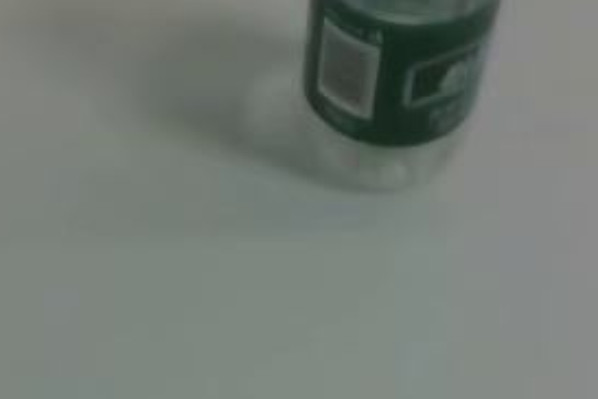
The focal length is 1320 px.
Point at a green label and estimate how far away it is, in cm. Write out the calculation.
Position in the image: (391, 80)
Opposite edges: (312, 6), (491, 26)
Apparent span = √((491 - 312)² + (26 - 6)²) = 180 px
True span ≈ 4.7 cm
Depth = focal length × true span / apparent span = 1320 × 4.7 / 180 = 34.5 cm
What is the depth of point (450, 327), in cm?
37.4
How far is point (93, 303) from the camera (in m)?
0.376
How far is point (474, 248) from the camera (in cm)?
39.1
